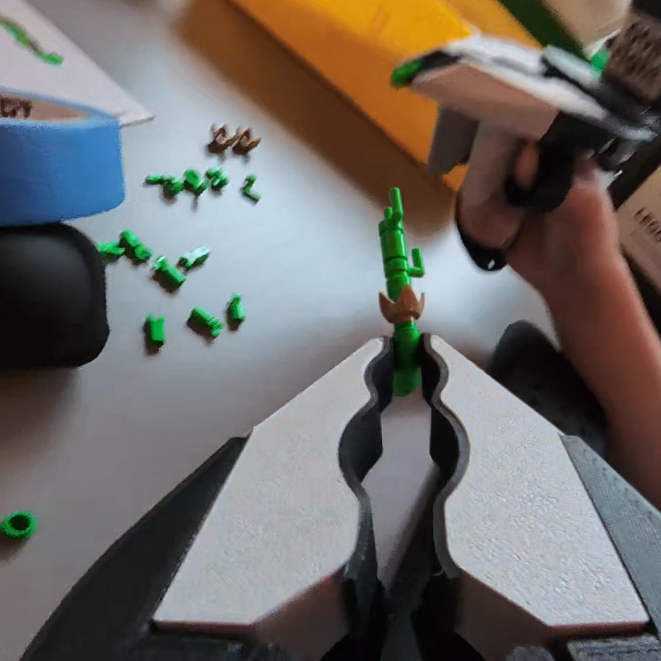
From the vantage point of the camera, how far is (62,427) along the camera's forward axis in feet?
0.584

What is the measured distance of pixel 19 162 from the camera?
15.3 cm

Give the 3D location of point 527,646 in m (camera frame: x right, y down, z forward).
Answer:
(0.025, 0.039, 0.055)

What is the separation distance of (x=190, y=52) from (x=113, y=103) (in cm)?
9.8

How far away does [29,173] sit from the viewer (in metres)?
0.156

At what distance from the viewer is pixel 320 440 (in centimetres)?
9.4

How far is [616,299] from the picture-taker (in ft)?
0.969

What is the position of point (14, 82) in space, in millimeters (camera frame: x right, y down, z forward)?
(-136, -107, 268)

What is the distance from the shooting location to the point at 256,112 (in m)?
0.367

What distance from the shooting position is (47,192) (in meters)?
0.160

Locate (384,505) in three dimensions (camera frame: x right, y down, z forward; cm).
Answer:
(2.6, 8.0, 21.7)

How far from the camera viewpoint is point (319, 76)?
456 mm

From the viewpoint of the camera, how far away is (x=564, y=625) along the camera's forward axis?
0.182ft
